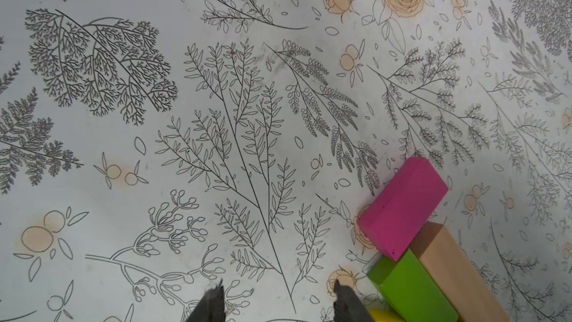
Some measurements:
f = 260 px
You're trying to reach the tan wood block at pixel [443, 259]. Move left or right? right
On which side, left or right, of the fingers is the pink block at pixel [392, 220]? right
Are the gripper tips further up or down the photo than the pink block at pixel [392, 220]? down
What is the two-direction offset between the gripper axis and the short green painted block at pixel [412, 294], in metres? 0.090 meters right; 0.065 meters down
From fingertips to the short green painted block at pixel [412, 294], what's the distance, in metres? 0.121 meters
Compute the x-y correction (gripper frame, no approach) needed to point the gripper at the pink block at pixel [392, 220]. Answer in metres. 0.075 meters right; 0.024 meters down
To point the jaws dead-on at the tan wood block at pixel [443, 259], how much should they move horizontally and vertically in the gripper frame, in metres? 0.115 meters right; 0.052 meters down
